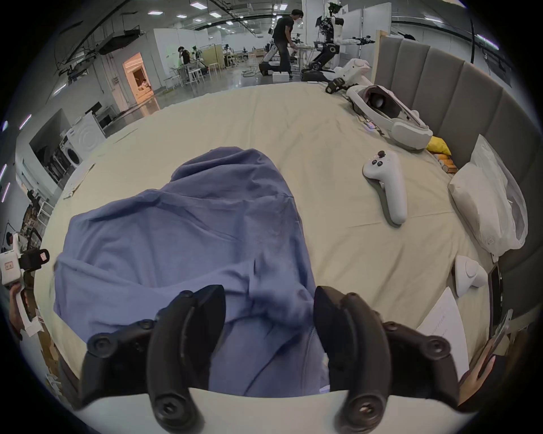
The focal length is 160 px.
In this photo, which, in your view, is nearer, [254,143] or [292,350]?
[292,350]

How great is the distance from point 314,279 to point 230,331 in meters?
0.099

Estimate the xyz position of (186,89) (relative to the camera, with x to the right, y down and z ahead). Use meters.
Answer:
(-2.428, -3.639, 3.159)

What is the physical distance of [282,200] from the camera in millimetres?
188

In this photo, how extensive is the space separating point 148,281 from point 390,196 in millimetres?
344

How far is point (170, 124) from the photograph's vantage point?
16.35 inches

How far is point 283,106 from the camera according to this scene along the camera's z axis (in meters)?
0.392

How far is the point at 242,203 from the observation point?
0.181 metres

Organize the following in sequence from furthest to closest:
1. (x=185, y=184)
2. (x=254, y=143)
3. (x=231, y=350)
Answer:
(x=254, y=143) > (x=185, y=184) > (x=231, y=350)

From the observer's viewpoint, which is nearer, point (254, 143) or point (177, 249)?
point (177, 249)

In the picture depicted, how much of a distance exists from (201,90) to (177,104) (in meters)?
3.255

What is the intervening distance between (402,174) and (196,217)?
29.6 centimetres

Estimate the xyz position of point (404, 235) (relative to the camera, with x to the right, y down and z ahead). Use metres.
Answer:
(0.186, 0.025, 0.174)

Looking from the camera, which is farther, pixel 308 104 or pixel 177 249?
pixel 308 104

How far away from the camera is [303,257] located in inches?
6.29

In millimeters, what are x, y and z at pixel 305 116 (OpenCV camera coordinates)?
(85, -255, 349)

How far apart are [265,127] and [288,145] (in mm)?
92

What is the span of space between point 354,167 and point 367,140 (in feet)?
0.398

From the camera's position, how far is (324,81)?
153.8 cm

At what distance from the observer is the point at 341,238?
18.0 cm

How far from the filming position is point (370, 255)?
0.545 ft

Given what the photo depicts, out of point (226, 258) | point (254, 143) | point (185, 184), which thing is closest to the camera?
point (226, 258)

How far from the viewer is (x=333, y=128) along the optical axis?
12.39 inches
